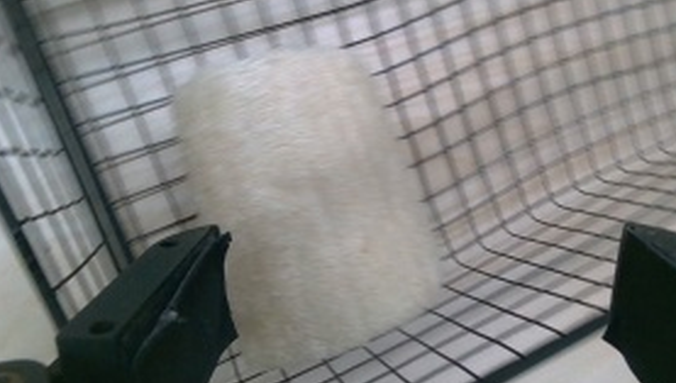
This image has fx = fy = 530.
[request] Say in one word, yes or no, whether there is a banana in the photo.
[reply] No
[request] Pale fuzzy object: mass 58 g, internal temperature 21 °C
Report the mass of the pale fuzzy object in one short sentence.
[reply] The pale fuzzy object has a mass of 58 g.
[request] Let me know the depth of the cream fuzzy block at (303, 211). Use a full sentence.
[reply] In this image, the depth of the cream fuzzy block at (303, 211) is roughly 13.2 centimetres.
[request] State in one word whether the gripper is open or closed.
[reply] Open
[request] If I'm looking through this camera, how far away is the surface at (491, 298)? Use a full sentence.
[reply] The image puts the surface at (491, 298) at a depth of 21.8 centimetres.
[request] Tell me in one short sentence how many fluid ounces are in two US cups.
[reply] Two US cups contain 16 US fluid ounces.
[request] Nearer to camera: the surface at (198, 35), or the surface at (252, 257)? Use a full sentence.
[reply] Of the two, the surface at (198, 35) and the surface at (252, 257), the one nearest the camera is the surface at (252, 257).
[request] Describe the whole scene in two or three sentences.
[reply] A pale, fuzzy, roughly rectangular object lies inside a black wire basket. Dark gripper fingers show at the lower left and right edges of the view. The surface seen through the wire grid is light-coloured.
[request] What is the depth value of the surface at (457, 96)? Use a full sentence.
[reply] The range from the camera to the surface at (457, 96) is 21.0 centimetres.
